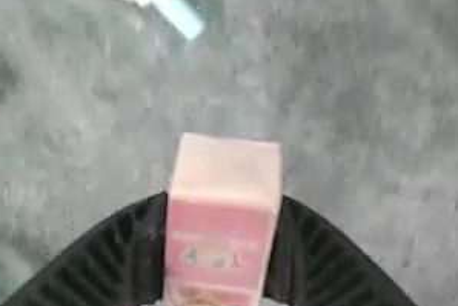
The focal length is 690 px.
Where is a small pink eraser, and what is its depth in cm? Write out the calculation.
Position in the image: (226, 183)
Endpoints: (164, 283), (260, 295)
Apparent span = √((260 - 164)² + (295 - 283)²) = 97 px
Physical span ≈ 1.7 cm
Depth = focal length × physical span / apparent span = 690 × 1.7 / 97 = 12.1 cm
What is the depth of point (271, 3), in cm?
15.8
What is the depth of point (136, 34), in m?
0.159
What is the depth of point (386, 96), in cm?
16.4
